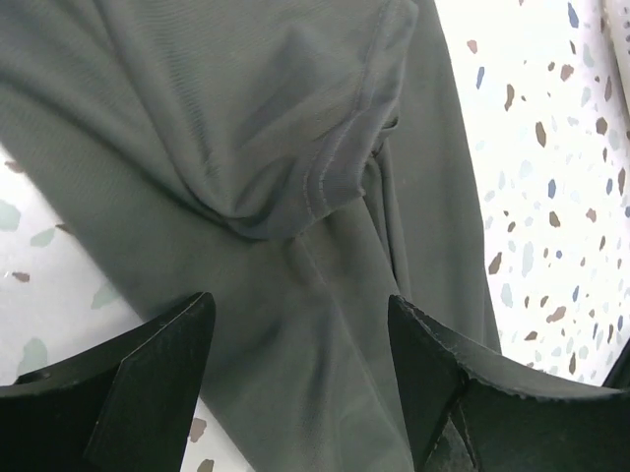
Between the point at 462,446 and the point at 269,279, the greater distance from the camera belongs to the point at 269,279.
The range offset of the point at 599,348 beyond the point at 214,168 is 22 cm.
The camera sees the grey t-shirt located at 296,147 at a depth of 17 cm.
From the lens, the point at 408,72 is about 22 cm away.
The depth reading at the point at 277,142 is 17 cm.
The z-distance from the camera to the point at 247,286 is 17 cm.
